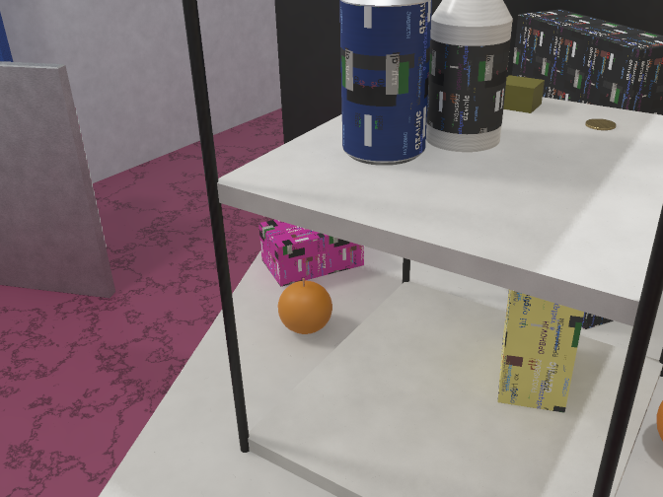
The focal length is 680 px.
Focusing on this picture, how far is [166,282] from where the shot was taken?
2559 millimetres

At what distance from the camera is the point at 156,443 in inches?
25.44

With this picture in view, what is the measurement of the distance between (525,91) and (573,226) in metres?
0.22

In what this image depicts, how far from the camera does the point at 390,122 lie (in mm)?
498

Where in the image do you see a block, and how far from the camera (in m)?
[523, 94], 0.610 m

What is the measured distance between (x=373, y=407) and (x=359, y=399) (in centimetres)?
1.7

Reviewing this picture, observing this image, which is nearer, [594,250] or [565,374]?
[594,250]

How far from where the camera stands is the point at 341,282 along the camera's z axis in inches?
34.74

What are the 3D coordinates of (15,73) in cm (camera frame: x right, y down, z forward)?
(-97.3, -53.9, 209.9)

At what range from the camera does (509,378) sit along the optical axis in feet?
2.10

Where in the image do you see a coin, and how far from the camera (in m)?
[600, 124], 0.579 m

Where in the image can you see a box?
(305, 252)

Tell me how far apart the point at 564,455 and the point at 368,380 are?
199 mm

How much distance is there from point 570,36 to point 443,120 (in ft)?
0.86

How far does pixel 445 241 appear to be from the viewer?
0.41m

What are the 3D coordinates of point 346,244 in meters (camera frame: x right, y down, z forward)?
(0.020, -0.006, 0.889)

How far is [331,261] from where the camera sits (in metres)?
0.89

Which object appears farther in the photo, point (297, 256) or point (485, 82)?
point (297, 256)

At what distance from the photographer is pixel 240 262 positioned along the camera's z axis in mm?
2670
